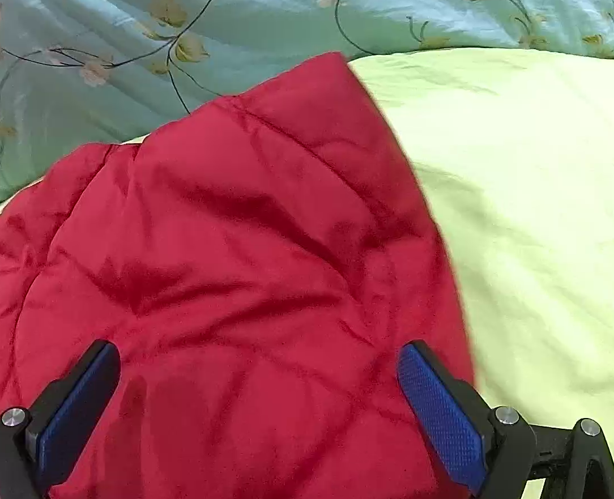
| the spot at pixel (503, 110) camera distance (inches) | 9.6 |
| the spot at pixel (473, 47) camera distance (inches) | 11.2 |
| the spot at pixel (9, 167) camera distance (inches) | 13.1 |
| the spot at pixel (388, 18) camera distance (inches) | 10.6 |
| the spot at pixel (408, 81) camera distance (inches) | 10.9 |
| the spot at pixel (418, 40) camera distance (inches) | 11.2 |
